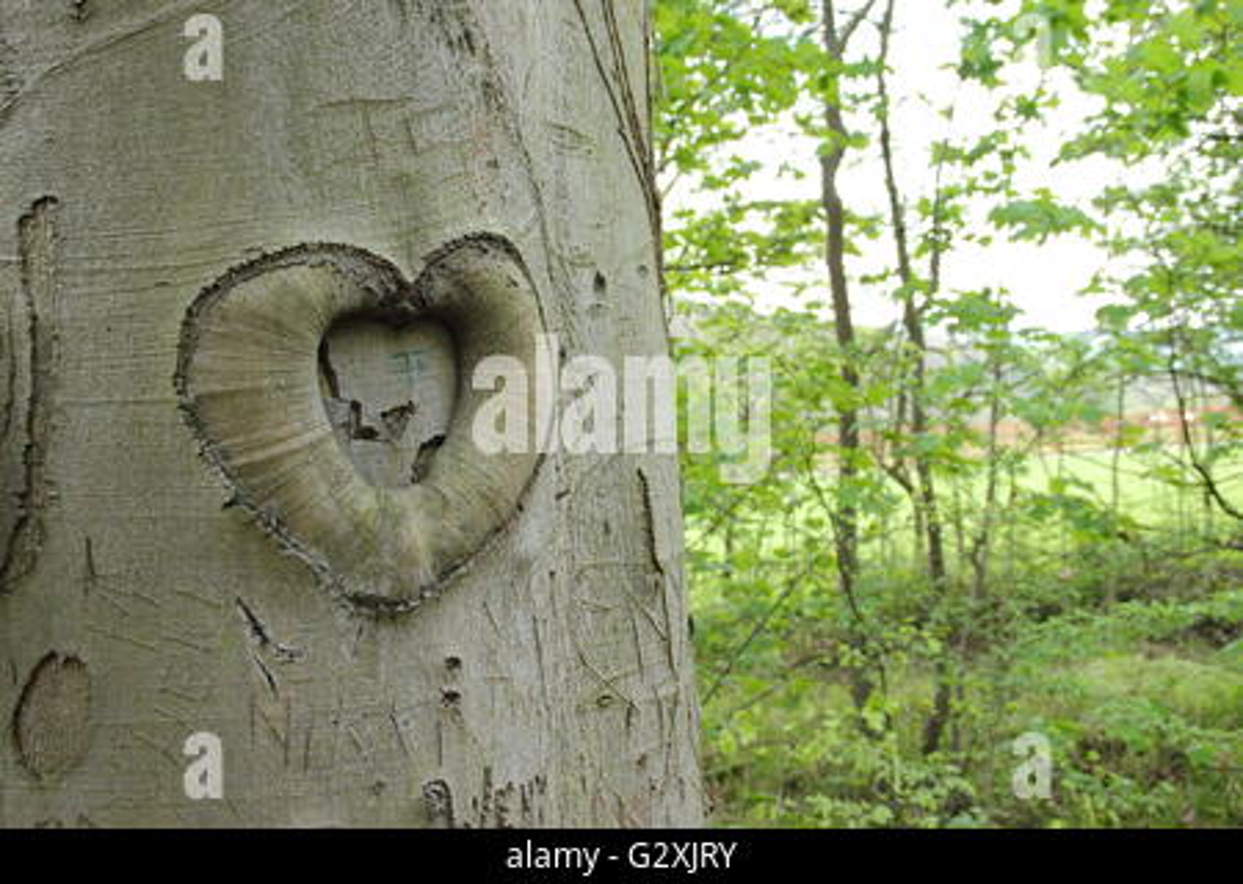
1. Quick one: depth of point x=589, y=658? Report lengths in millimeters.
The depth is 848 mm.
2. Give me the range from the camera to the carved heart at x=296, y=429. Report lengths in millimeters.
That's 763 mm.
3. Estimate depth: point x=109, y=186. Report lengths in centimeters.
76.7 cm or so.
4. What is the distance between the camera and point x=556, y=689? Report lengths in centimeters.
82.7 cm from the camera.
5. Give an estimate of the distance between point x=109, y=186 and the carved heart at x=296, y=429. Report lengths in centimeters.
16.8 cm
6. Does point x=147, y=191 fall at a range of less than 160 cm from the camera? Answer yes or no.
Yes
